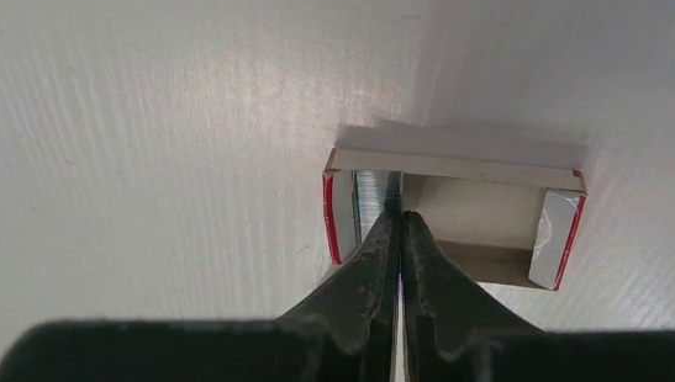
Input: Which is nearer to the camera, would you say: the surface at (281, 89) or the surface at (341, 319)?
A) the surface at (281, 89)
B) the surface at (341, 319)
Output: B
Input: Give me the depth of the surface at (156, 178).
A) 17.5 cm
B) 10.9 cm
Output: A
Input: Depth check: is the surface at (119, 306) in front of the surface at (6, 126) from the camera's point of view?
A) No
B) Yes
Output: A
Input: Tell me how far it is between the surface at (82, 175) and the surface at (341, 319).
A) 8.0 cm
B) 13.6 cm
Output: B
